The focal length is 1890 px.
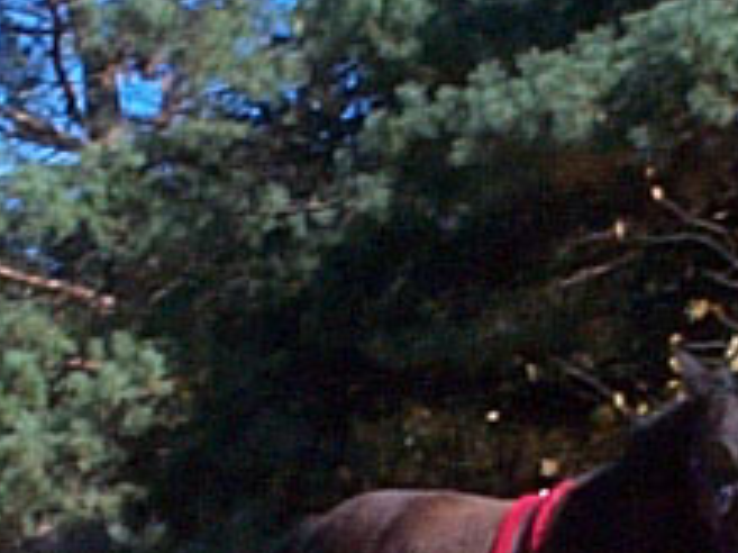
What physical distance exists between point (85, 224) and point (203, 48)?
6.62 feet

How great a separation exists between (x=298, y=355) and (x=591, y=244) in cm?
376

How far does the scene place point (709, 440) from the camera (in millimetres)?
5776

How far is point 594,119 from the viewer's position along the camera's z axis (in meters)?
12.8

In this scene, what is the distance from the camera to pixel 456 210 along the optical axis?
50.3 feet

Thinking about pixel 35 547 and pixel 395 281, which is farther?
pixel 35 547

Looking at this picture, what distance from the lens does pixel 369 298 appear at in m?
16.4

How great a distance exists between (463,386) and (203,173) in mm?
3424

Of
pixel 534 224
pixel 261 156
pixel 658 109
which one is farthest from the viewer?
pixel 261 156

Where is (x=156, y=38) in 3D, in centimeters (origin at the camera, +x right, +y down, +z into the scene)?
(-204, -227, 1850)

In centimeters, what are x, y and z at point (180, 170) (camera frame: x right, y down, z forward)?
(-180, -101, 1830)

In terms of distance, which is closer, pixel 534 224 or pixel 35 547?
pixel 534 224

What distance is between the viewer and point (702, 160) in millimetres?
13528

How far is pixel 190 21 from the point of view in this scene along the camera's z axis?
1855cm

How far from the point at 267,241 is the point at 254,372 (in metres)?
1.22

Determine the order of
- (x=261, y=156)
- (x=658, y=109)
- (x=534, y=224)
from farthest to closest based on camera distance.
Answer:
1. (x=261, y=156)
2. (x=534, y=224)
3. (x=658, y=109)

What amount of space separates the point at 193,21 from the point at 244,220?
2.30 m

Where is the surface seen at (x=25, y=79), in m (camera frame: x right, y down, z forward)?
(-3.56, -2.03, 19.98)

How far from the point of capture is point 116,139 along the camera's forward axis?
1850cm

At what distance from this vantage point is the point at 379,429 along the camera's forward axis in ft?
53.9

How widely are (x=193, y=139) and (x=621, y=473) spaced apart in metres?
11.9

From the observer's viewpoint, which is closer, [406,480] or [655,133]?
[655,133]

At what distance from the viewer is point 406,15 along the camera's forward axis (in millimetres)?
15035
